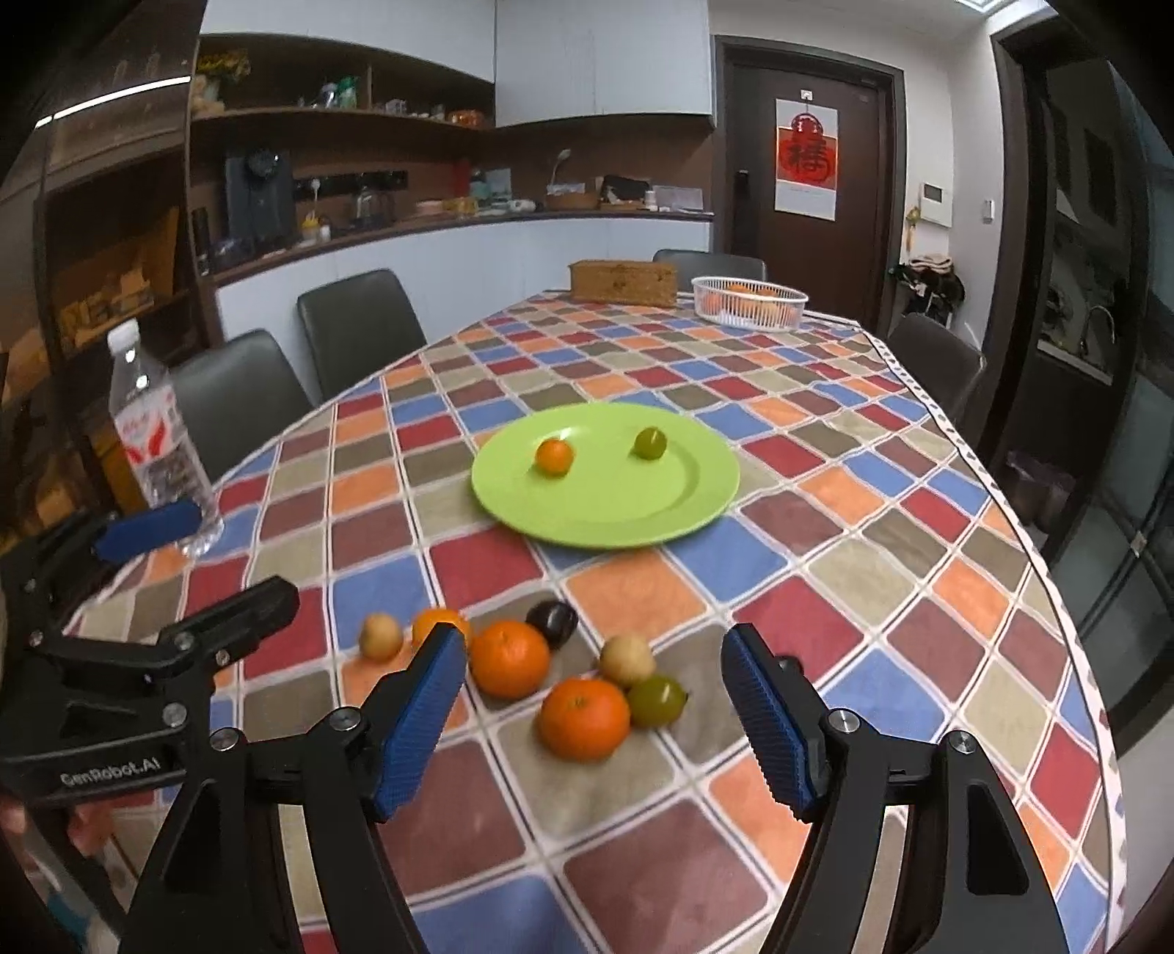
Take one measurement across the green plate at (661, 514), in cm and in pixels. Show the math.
True span: about 21.6 cm
Edges: (469, 481), (739, 471)
Span in pixels = sqrt((739 - 469)^2 + (481 - 471)^2) = 270 px
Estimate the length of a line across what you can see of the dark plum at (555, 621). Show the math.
True span: about 2.6 cm
Edges: (536, 603), (570, 636)
Span in pixels = sqrt((570 - 536)^2 + (636 - 603)^2) = 47 px
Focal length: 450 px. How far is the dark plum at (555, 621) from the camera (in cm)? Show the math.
Distance = focal length * true span / span in pixels = 450 * 2.6 / 47 = 24.9 cm
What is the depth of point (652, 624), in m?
0.255
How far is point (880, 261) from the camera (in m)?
1.754
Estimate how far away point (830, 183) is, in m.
1.656
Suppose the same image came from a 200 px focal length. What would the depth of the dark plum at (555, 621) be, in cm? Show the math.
Distance = focal length * true span / span in pixels = 200 * 2.6 / 47 = 11.1 cm
